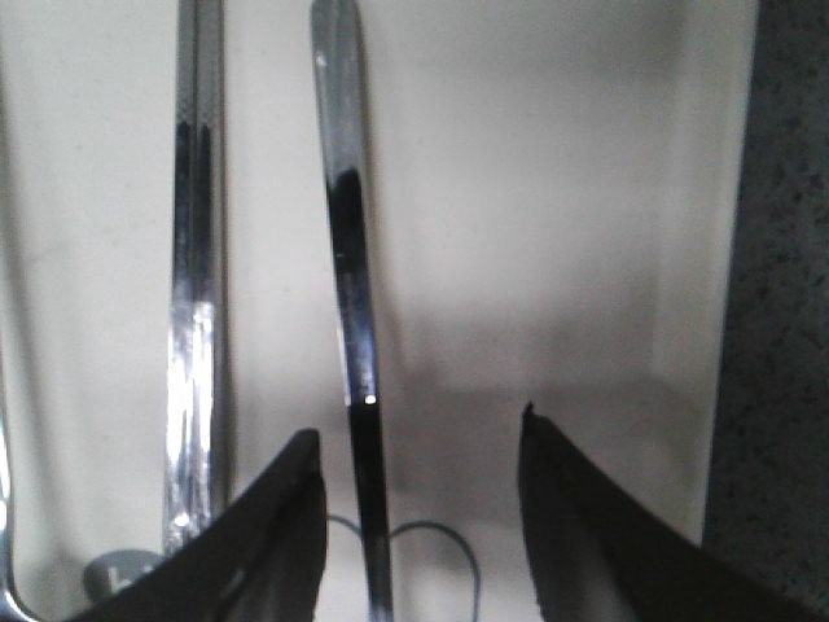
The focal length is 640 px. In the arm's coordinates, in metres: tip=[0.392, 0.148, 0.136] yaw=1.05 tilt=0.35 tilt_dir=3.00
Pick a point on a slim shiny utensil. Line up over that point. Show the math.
Slim shiny utensil: at (197, 379)
Going straight down, the gripper lands at: (437, 445)
Offset right in the picture ≈ -0.051 m
Offset up in the picture ≈ 0.015 m
Picture right, in the arm's axes = (cos(yaw), sin(yaw)) = (cos(1.05), sin(1.05)) = (0.498, 0.867)
Picture up, in the arm's axes = (-sin(yaw), cos(yaw)) = (-0.867, 0.498)
Move = offset right × picture right + offset up × picture up = -0.051 × (0.498, 0.867) + 0.015 × (-0.867, 0.498) = (-0.038, -0.037) m
Goal = tip + move = (0.392, 0.148) + (-0.038, -0.037) = (0.354, 0.111) m
Distance to move = √((-0.038)² + (-0.037)²) = 0.053 m
Already lined up (within 0.02 m)? 0.053 ≥ 0.02, so no
